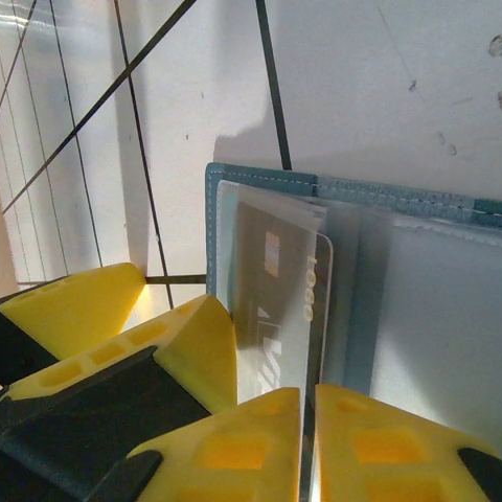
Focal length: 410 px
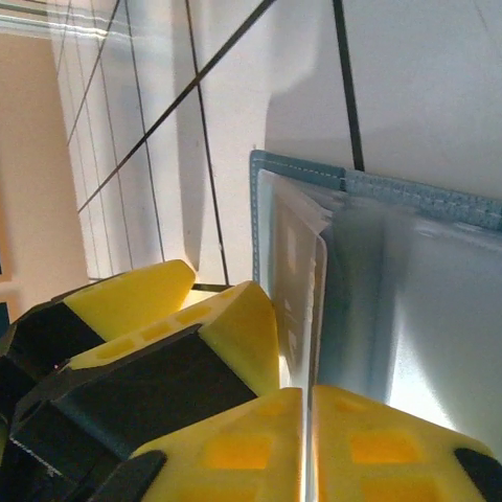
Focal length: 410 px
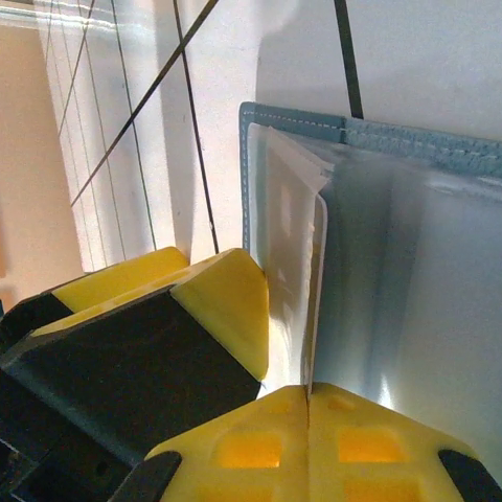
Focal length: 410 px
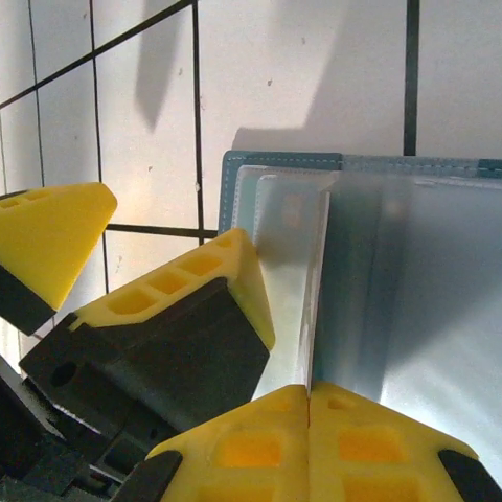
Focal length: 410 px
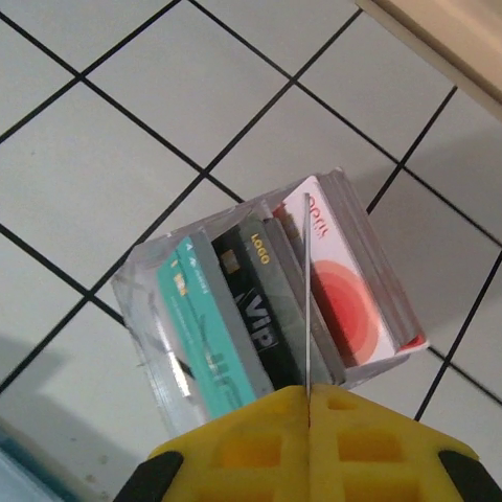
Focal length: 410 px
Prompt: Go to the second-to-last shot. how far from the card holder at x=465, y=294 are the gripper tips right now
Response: Looks like 5.2 cm.

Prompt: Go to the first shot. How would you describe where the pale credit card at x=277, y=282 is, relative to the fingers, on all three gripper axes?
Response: Go 0.8 cm left, 1.3 cm up and 3.4 cm forward.

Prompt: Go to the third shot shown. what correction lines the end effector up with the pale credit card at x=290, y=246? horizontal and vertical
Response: Correction is 0.4 cm left and 2.4 cm up.

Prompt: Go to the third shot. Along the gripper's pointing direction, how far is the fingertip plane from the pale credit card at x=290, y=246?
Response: Estimated 3.5 cm.

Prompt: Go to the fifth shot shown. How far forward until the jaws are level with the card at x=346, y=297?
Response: Estimated 9.4 cm.

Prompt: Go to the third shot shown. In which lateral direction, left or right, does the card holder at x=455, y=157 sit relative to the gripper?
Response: Right, as far as I can tell.

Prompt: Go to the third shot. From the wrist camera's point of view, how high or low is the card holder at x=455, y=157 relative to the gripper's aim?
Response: Nudge it 5.4 cm up.

